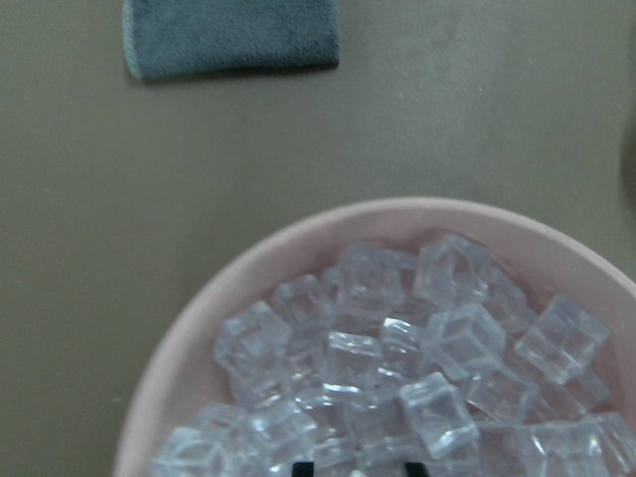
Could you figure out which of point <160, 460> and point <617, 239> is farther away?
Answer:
point <617, 239>
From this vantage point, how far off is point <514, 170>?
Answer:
262 mm
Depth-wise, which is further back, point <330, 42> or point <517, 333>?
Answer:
point <330, 42>
